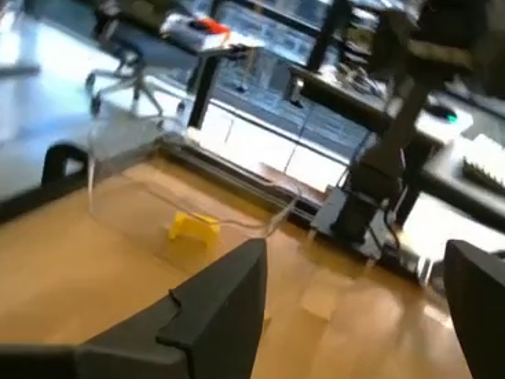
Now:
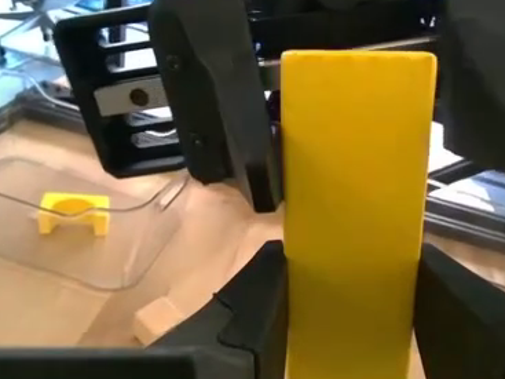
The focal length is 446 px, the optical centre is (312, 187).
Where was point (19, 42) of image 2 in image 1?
[115, 97]
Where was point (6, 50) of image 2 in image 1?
[102, 102]
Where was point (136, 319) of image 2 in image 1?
hidden
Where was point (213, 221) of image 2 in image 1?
[290, 260]
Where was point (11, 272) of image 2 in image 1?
[149, 259]
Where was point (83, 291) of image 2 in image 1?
hidden
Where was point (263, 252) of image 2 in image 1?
on the gripper
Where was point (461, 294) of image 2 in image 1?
on the gripper
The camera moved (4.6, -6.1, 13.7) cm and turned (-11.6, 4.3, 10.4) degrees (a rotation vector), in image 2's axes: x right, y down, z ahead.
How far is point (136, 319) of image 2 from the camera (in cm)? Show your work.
Match in image 1: hidden, so can't triangulate
Depth by eye ≈ 37.8 cm
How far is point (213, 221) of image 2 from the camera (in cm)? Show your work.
Match in image 1: (290, 260)
Lens distortion: small
With the camera's turn undone = (290, 260) rotated by (11.6, -4.3, -10.4) degrees = (262, 175)
Shift in x = 262 - 213 = 49 px
Pixels from centre = 262 - 312 = -50 px
Depth = (focal length * move right - pixels from centre * move ahead) / shift = (446 * 4.6 - (-50) * 13.7) / 49 = (2051.6 - (-685)) / 49 = 2736.6 / 49 = 55.8 cm
